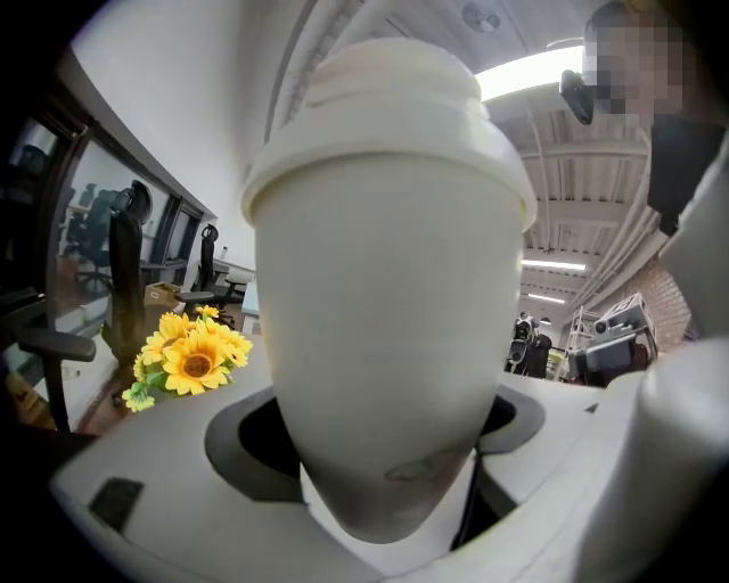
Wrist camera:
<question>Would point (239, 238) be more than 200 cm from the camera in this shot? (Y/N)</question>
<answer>Y</answer>
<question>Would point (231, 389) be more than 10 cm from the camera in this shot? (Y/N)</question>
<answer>Y</answer>
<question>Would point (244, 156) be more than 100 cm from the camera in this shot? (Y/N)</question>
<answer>Y</answer>
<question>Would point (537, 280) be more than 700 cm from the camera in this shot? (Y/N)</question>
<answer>N</answer>
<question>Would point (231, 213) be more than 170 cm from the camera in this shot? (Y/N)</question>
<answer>Y</answer>
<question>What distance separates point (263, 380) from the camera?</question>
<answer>13.7 in</answer>
